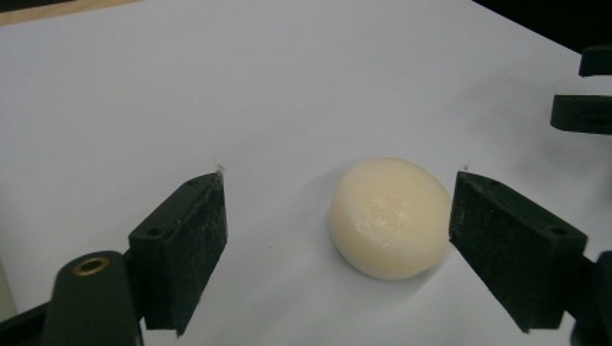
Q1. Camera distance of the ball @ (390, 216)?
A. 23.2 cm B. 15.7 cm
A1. B

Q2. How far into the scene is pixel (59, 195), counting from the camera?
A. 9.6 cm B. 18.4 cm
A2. B

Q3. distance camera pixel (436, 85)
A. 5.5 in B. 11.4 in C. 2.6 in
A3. B

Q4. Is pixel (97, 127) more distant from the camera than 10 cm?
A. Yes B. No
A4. A

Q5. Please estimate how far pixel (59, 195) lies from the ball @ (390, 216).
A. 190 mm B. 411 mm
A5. A

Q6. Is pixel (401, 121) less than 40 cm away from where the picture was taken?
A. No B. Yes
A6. B

